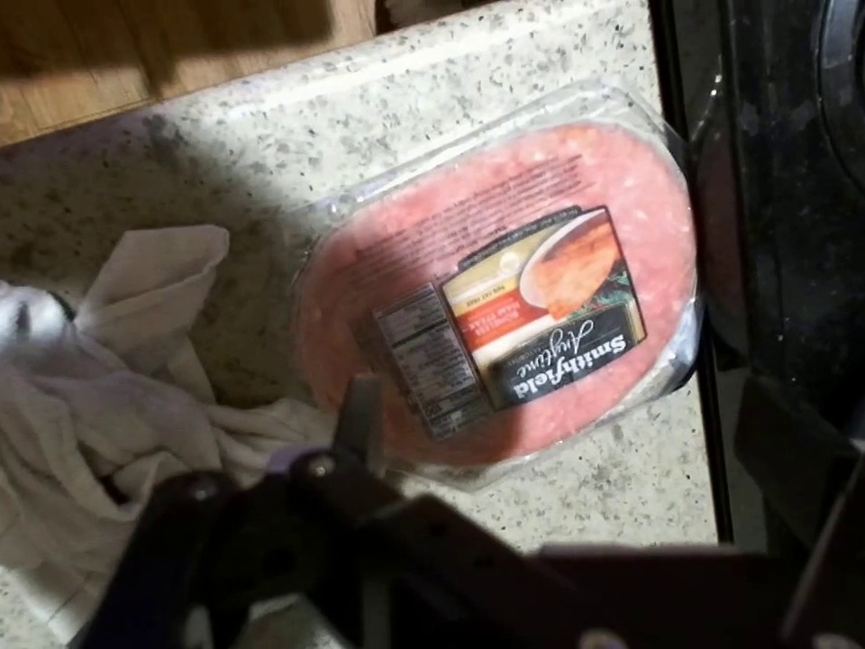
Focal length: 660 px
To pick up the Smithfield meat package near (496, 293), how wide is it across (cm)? approx. 22.0 centimeters
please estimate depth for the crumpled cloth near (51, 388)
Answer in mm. approx. 260 millimeters
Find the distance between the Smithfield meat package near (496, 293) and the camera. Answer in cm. approx. 33.8 centimeters
